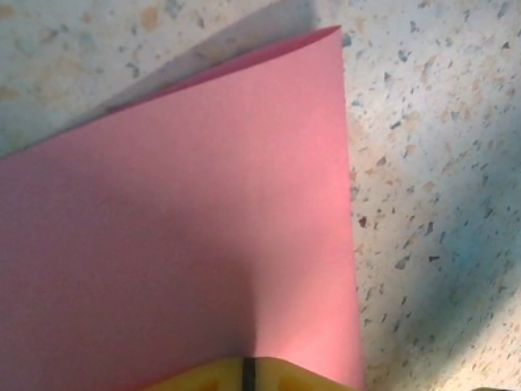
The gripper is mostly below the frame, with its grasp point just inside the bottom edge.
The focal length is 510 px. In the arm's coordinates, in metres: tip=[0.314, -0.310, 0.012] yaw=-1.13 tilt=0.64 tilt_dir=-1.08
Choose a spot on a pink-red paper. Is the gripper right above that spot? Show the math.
Pink-red paper: pixel (171, 236)
Going straight down, the gripper lands at: (244, 380)
Error right in the picture ≈ -0.013 m
Error up in the picture ≈ 0.035 m
Picture right, in the arm's axes = (cos(yaw), sin(yaw)) = (cos(-1.13), sin(-1.13)) = (0.427, -0.904)
Picture up, in the arm's axes = (-sin(yaw), cos(yaw)) = (0.904, 0.427)
Move = error right × picture right + error up × picture up = -0.013 × (0.427, -0.904) + 0.035 × (0.904, 0.427) = (0.026, 0.027) m
Goal = tip + move = (0.314, -0.310) + (0.026, 0.027) = (0.340, -0.283) m
Length of the move = √(0.026² + 0.027²) = 0.037 m
Lined up (within 0.02 m)? 0.037 ≥ 0.02, so no
